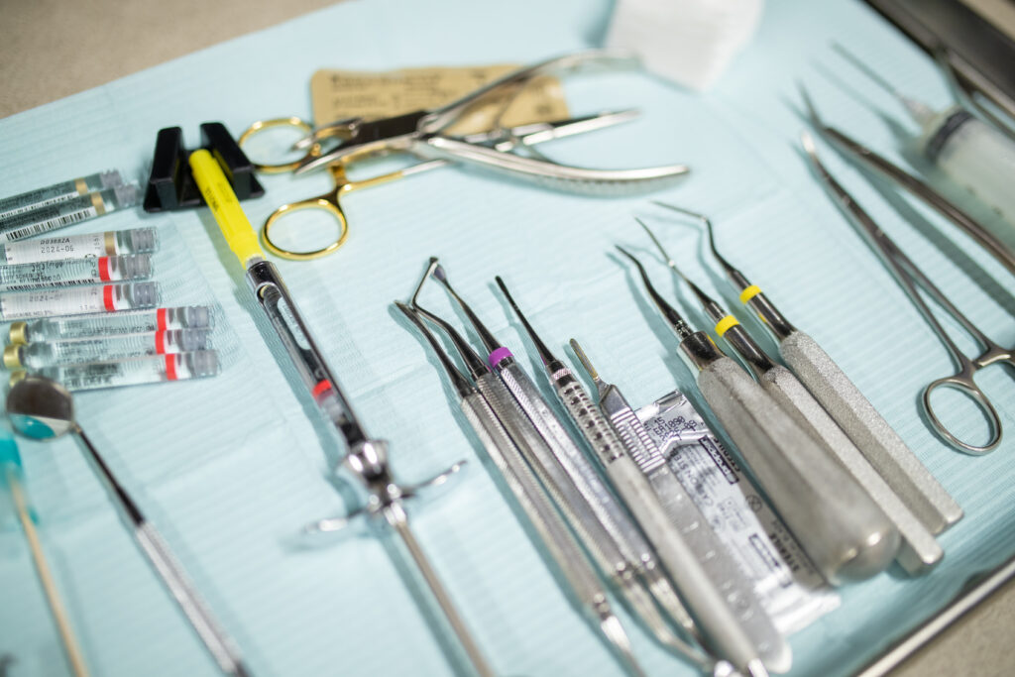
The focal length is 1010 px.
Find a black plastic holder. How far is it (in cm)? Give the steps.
Location: (178, 169)
Edges: (149, 178), (248, 159)
Span in the image = √((248 − 149)² + (178 − 159)²) = 101 px
Physical span ≈ 3.6 cm
Depth = focal length × physical span ÷ span in the image = 1010 × 3.6 ÷ 101 = 36.0 cm
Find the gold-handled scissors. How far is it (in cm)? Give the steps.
Location: (346, 183)
Edges: (264, 223), (635, 111)
Span in the image = √((635 − 264)² + (223 − 111)²) = 388 px
Physical span ≈ 14.8 cm
Depth = focal length × physical span ÷ span in the image = 1010 × 14.8 ÷ 388 = 38.5 cm
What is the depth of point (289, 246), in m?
0.36
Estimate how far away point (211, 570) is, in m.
0.30
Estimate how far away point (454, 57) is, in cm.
43.2
